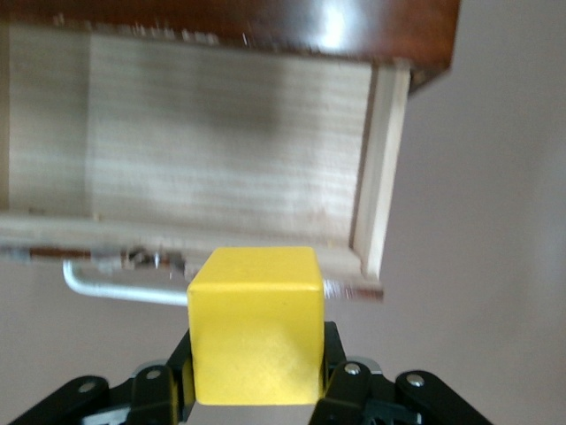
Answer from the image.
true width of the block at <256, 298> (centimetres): 5.0
